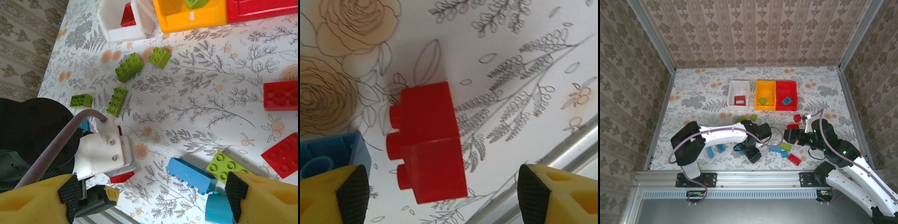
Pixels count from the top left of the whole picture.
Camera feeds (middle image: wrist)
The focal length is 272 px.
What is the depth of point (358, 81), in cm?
10.6
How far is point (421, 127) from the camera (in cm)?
8.9
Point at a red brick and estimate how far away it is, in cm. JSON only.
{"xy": [425, 143], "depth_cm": 8.4}
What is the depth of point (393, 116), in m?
0.107
